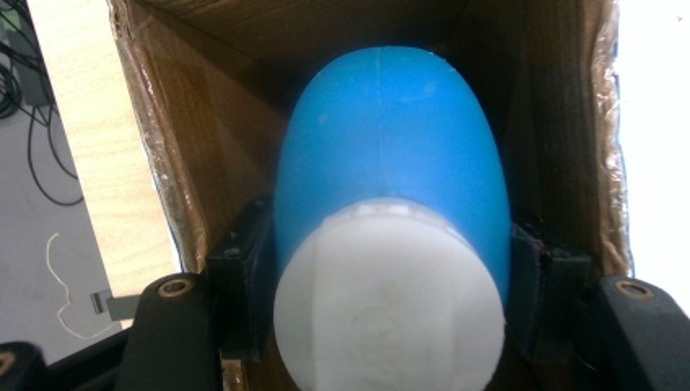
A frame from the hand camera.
Q: Relative to the camera, is the surface at (658, 271) farther off than the surface at (599, 33)? Return a boolean.
A: true
Q: Camera-to-surface at (87, 224) range?
A: approx. 1113 millimetres
Q: Estimate the real-world distance between the surface at (62, 28) and the white cap @ (389, 300).
A: approx. 351 millimetres
Q: Check whether the distance from the camera to the white cap @ (389, 300) is below 100 millimetres. Return a boolean.
A: true
Q: What's the z-distance of the surface at (127, 277) from the camera?
A: approx. 308 millimetres
Q: For the surface at (614, 193) and the surface at (64, 289), whose distance to the camera is larger?
A: the surface at (64, 289)
